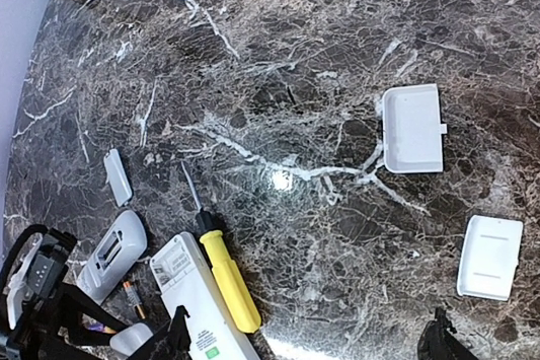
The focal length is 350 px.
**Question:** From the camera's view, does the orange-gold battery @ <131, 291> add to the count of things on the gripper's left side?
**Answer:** yes

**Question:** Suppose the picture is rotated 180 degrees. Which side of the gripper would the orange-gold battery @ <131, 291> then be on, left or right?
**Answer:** right

